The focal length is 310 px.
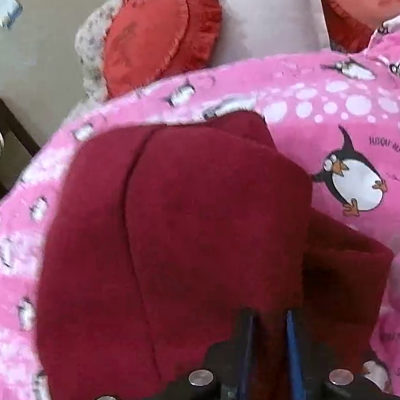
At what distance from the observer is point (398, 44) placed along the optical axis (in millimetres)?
286

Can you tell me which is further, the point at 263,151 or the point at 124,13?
the point at 124,13

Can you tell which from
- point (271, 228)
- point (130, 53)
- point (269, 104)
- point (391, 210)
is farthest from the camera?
point (130, 53)

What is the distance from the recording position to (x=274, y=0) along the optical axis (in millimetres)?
548

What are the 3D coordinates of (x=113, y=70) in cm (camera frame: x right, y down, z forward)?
(-23.5, -33.3, 73.5)

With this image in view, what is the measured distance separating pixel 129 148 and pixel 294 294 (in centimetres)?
12.5

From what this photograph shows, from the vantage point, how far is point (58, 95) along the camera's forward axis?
1477 mm

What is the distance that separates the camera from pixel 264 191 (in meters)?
0.136

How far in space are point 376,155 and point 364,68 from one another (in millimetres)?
125

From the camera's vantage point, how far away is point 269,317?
0.113 metres

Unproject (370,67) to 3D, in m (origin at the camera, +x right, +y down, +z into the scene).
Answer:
(0.152, -0.133, 0.245)

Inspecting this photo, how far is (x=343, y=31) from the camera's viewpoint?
1.827ft

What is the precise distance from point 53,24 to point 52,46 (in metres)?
0.123

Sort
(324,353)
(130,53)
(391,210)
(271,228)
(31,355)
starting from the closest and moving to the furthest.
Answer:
(324,353) < (271,228) < (391,210) < (31,355) < (130,53)

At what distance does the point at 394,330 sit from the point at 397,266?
0.038 metres

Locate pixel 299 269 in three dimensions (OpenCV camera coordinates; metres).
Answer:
(0.043, 0.030, 0.128)

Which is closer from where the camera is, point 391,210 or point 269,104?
point 391,210

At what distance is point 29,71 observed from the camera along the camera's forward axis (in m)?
1.378

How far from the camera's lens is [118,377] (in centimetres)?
13.1

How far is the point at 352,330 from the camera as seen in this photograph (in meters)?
0.137

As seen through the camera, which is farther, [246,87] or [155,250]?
[246,87]

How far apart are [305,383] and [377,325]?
0.383ft

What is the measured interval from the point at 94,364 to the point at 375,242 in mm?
165
